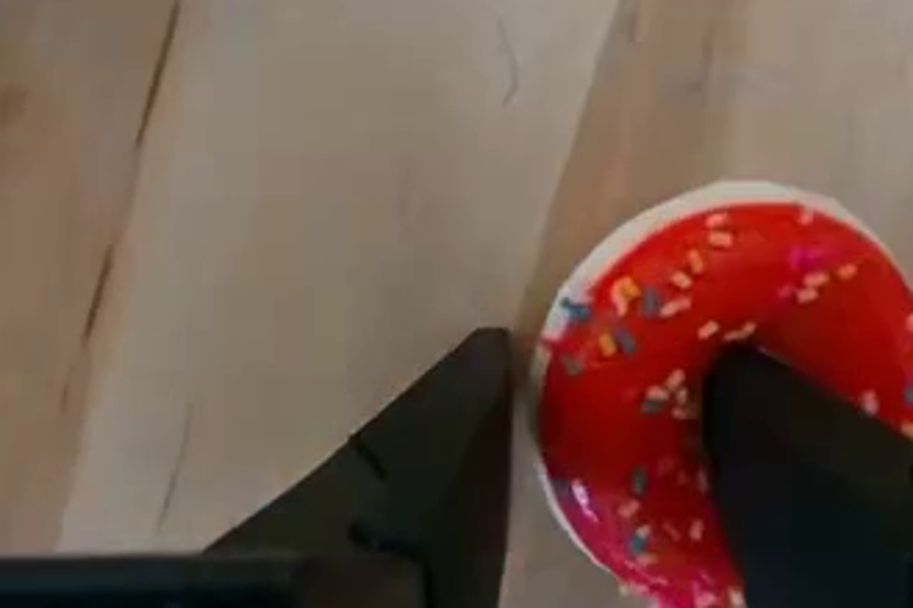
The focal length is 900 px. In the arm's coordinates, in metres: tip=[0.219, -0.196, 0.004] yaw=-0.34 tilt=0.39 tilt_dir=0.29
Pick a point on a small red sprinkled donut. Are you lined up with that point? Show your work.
Small red sprinkled donut: at (747, 306)
Where the gripper would land: (615, 374)
Error right in the picture ≈ 0.012 m
Error up in the picture ≈ 0.010 m
Picture right, in the arm's axes = (cos(yaw), sin(yaw)) = (cos(-0.34), sin(-0.34)) = (0.943, -0.333)
Picture up, in the arm's axes = (-sin(yaw), cos(yaw)) = (0.333, 0.943)
Move = error right × picture right + error up × picture up = 0.012 × (0.943, -0.333) + 0.010 × (0.333, 0.943) = (0.015, 0.005) m
New position = tip + move = (0.219, -0.196) + (0.015, 0.005) = (0.234, -0.191) m
Distance to move = √(0.015² + 0.005²) = 0.016 m
Lined up (within 0.02 m)? 0.016 < 0.02, so yes
